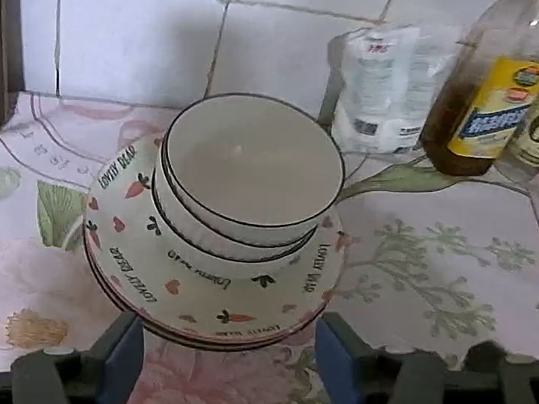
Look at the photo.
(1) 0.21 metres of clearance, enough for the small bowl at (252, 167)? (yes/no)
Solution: yes
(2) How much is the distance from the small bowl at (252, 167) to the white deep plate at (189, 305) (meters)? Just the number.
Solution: 0.107
